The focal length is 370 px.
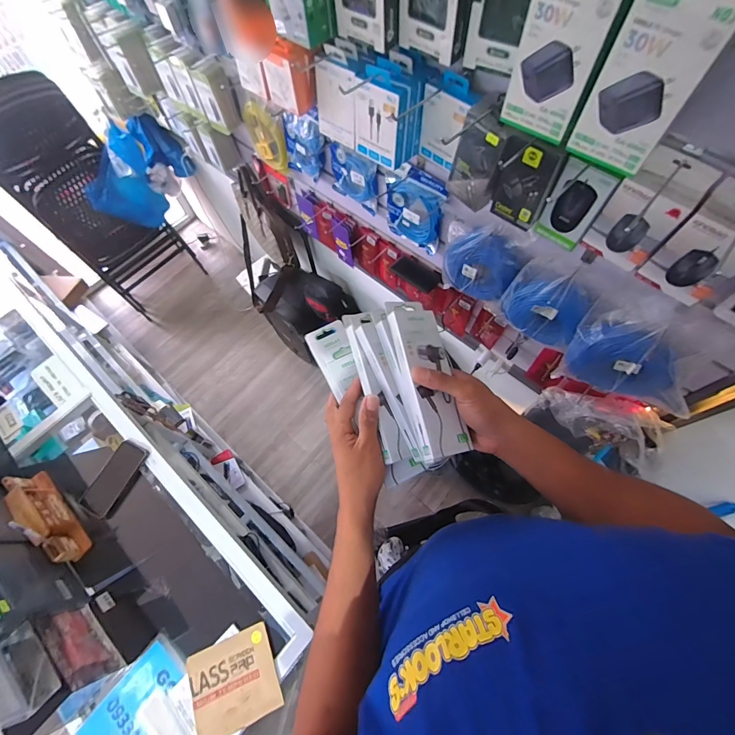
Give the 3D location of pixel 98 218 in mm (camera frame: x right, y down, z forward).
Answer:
(-1458, -806, 1979)

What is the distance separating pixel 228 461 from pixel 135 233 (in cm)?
151.1

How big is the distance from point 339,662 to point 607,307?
0.741 metres

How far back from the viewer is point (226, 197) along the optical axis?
1.861 meters

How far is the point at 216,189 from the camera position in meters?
1.830

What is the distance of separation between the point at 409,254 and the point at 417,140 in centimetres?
37.3

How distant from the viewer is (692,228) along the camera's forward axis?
19.95 inches

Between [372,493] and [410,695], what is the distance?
22.3 cm

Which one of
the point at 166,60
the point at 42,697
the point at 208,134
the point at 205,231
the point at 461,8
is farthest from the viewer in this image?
the point at 205,231

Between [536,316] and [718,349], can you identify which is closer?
[718,349]

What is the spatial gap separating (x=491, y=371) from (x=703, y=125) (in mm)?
800

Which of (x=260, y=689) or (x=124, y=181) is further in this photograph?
(x=124, y=181)

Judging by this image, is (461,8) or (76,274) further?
(76,274)

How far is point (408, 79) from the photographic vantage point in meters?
0.620

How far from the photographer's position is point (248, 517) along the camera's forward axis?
129.3cm

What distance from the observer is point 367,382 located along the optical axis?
1.519ft

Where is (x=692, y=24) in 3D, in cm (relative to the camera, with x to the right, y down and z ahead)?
(28.9, -30.5, 32.5)

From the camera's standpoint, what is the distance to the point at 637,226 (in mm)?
547

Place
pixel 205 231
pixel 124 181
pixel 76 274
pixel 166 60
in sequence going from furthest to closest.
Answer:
pixel 205 231 > pixel 76 274 > pixel 124 181 > pixel 166 60

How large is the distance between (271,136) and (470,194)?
726 millimetres

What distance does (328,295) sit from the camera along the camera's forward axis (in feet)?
5.019

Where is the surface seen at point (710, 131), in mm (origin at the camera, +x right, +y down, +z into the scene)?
(467, -321, 498)

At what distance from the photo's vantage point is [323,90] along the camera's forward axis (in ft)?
2.261
